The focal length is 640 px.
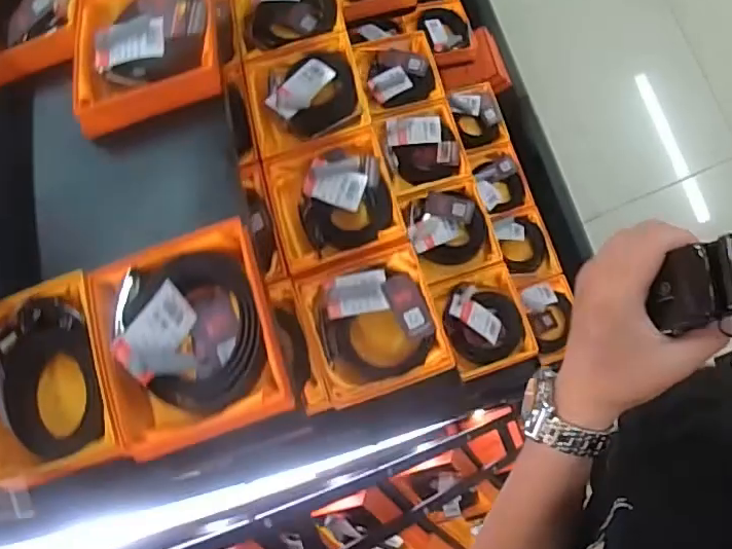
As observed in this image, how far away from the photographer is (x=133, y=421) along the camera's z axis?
1.612ft

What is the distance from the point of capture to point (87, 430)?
484 mm

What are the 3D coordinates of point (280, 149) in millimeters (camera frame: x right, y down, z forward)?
(-116, -154, 804)

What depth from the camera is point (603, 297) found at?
0.314 meters

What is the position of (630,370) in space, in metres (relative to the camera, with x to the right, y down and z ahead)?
(0.142, 0.054, 0.322)

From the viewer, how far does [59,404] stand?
1.663 ft

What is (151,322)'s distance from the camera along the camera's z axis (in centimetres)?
48.2

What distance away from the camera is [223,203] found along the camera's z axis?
587mm

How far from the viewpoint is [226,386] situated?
0.512 meters

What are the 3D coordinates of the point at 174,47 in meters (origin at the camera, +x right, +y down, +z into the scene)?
(-0.210, -0.217, 0.598)

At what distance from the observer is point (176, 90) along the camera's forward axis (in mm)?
576

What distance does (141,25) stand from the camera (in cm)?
58.1
